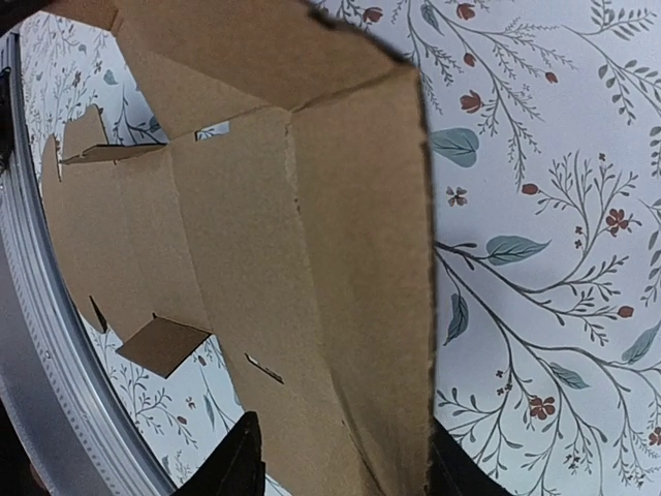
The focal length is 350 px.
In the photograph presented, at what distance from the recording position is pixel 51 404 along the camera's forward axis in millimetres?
356

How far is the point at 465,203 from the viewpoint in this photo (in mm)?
165

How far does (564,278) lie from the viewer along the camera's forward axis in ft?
0.491

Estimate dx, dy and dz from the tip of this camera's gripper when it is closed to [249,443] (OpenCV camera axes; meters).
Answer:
(-0.023, -0.002, -0.014)

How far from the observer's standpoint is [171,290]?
20.0 centimetres

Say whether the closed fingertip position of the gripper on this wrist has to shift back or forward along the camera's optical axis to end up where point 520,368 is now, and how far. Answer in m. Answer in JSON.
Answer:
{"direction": "forward", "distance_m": 0.067}

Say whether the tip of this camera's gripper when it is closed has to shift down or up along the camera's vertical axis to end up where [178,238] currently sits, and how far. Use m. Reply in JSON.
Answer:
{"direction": "up", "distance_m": 0.057}

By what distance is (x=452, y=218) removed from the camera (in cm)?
16.8

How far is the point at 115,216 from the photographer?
213 mm

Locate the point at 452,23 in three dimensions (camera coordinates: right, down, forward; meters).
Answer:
(0.066, -0.121, 0.158)

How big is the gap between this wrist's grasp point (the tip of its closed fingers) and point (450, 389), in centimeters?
10.5

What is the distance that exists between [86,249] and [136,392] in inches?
5.33

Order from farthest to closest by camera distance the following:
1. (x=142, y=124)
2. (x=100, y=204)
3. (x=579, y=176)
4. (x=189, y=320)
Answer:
(x=142, y=124), (x=100, y=204), (x=189, y=320), (x=579, y=176)

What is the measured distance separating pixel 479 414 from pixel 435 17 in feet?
0.728

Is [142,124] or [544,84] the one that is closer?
[544,84]

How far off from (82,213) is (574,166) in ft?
1.122

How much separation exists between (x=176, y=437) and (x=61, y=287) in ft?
0.709

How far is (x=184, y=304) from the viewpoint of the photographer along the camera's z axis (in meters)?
0.197

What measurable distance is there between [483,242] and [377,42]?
4.84 inches

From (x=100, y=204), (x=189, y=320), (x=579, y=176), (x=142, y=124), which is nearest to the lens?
(x=579, y=176)

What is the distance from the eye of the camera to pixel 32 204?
1.083ft

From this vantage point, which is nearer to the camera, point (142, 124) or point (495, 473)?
point (495, 473)

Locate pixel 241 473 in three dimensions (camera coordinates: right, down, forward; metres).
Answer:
(-0.022, 0.055, 0.071)

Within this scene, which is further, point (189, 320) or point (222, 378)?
point (222, 378)

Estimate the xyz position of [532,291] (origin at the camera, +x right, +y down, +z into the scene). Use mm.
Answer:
(100, 23, 156)

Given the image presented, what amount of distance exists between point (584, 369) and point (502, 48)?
17.6 centimetres

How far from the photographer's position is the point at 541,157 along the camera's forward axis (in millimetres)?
150
